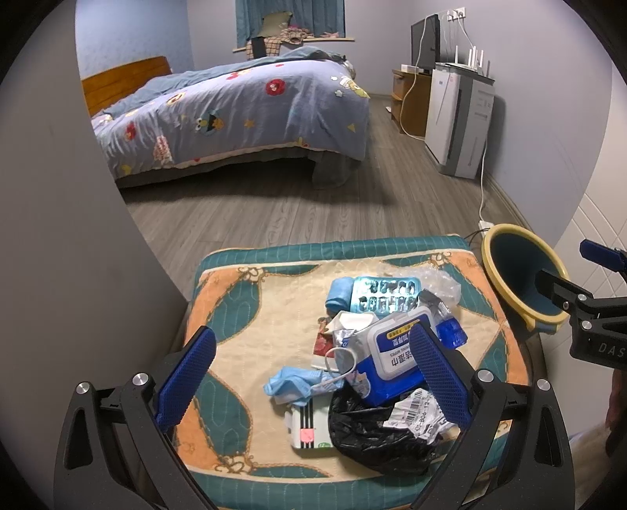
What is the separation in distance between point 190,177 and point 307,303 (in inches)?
47.16

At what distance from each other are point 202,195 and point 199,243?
13.90 inches

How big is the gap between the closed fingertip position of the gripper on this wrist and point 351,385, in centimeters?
14.2

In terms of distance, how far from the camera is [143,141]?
2.921 feet

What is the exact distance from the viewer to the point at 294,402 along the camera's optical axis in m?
0.236

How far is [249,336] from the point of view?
32.6 centimetres

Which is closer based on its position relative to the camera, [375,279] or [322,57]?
[375,279]

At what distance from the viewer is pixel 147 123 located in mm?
845

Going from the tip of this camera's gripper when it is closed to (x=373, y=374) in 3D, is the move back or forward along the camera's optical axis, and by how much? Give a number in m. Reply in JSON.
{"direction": "forward", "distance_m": 0.091}

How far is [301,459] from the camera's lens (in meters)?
0.208

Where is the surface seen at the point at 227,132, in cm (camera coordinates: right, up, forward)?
(-36.1, 52.5, 85.5)

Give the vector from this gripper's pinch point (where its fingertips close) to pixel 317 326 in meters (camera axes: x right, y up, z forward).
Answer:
(0.004, -0.061, 0.206)

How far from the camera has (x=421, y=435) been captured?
0.541 feet

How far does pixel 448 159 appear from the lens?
41.14 inches

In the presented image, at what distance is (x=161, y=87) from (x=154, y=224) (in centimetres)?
124.3

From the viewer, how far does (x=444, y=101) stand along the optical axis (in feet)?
2.994

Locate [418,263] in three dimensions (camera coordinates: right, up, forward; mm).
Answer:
(179, -7, 389)

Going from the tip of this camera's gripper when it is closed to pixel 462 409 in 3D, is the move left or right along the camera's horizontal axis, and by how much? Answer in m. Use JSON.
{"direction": "right", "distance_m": 0.049}

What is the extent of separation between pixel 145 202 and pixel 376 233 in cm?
119.2

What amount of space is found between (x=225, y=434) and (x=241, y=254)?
11.73 inches

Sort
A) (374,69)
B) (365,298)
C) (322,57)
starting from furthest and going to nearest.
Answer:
1. (374,69)
2. (322,57)
3. (365,298)

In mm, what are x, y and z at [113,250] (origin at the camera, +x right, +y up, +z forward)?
(-335, 15, 300)

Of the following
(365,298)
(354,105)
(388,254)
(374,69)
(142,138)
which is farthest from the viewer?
(374,69)

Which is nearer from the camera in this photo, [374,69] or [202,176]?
[202,176]

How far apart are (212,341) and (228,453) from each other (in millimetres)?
230

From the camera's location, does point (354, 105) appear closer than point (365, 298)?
No

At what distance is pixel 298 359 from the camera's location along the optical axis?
0.989 ft
